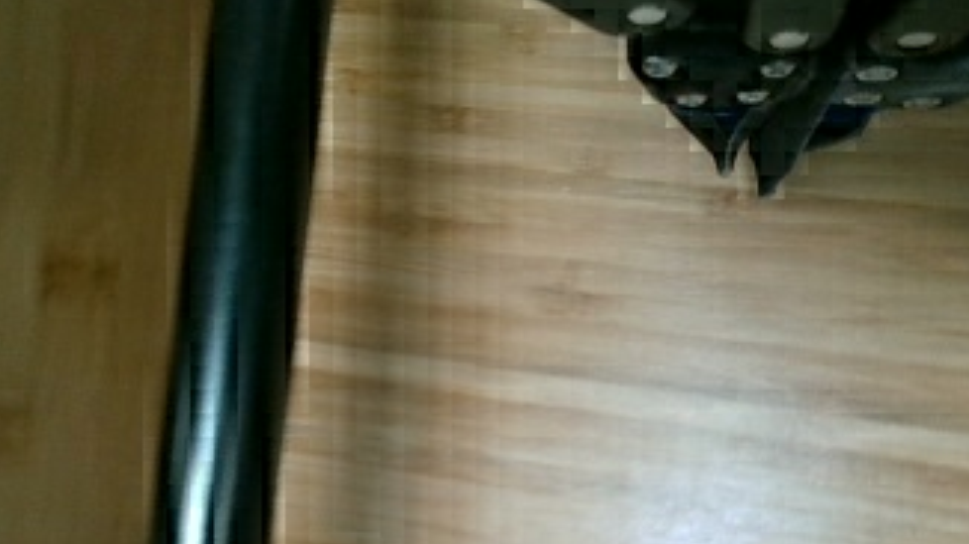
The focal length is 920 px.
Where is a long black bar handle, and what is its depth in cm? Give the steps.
Location: (271, 19)
Endpoints: (176, 335), (288, 347)
Span in pixels = √((288 − 176)² + (347 − 335)²) = 113 px
Physical span ≈ 2.0 cm
Depth = focal length × physical span / span in pixels = 920 × 2.0 / 113 = 16.3 cm
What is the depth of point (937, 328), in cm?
21.1
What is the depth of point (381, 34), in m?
0.242
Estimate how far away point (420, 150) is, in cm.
23.9
